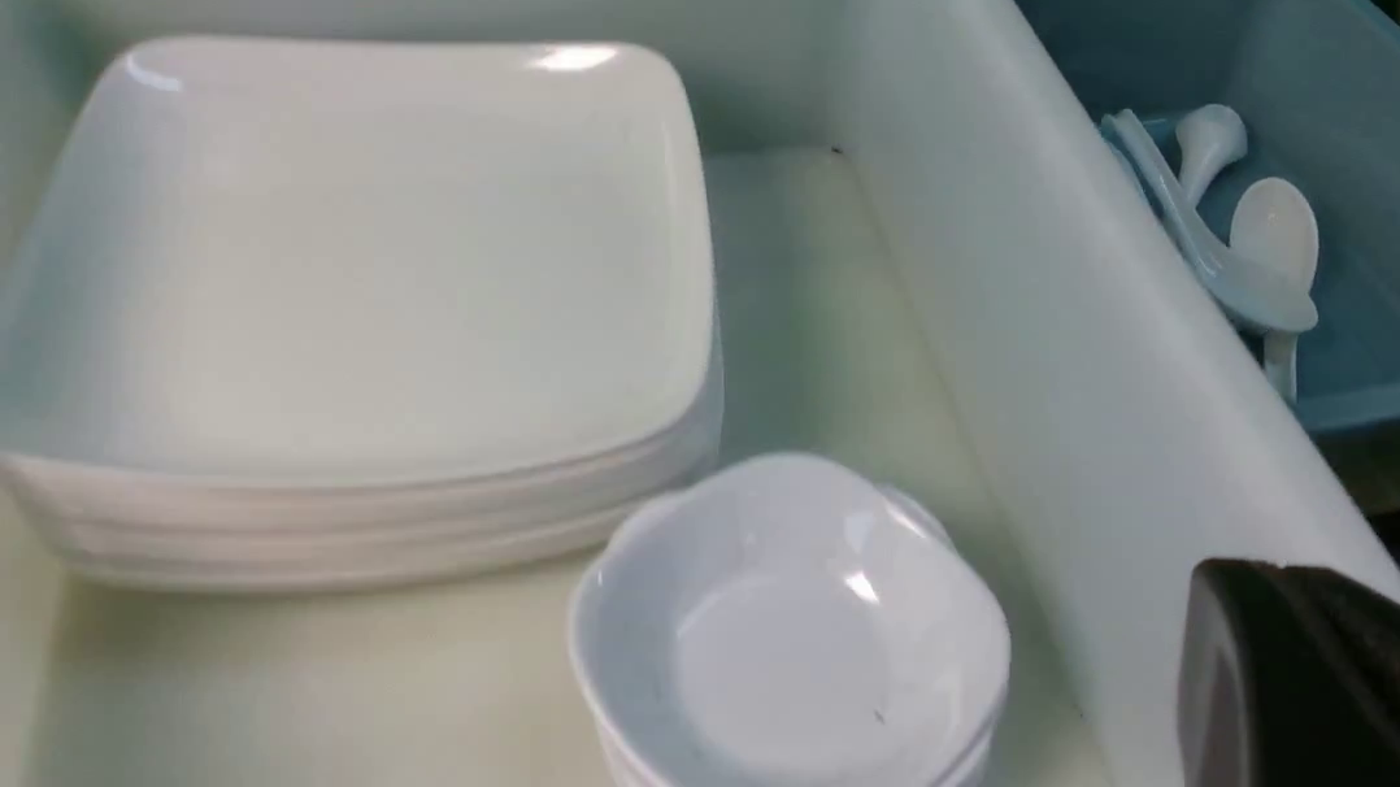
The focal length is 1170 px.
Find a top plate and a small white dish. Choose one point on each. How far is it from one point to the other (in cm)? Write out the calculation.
Top plate: pixel (360, 285), depth ≈ 42.3 cm
Small white dish: pixel (794, 635), depth ≈ 38.7 cm
Gap across the image ≈ 19.6 cm
Depth gap = 42.3 − 38.7 = 3.6 cm
Straight-line distance = √(gap across the image² + depth gap²) = √(19.6² + 3.6²) = 19.9 cm
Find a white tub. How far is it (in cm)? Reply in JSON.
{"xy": [983, 343], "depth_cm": 46.5}
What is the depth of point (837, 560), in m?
0.40
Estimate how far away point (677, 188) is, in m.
0.46
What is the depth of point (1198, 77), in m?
0.64
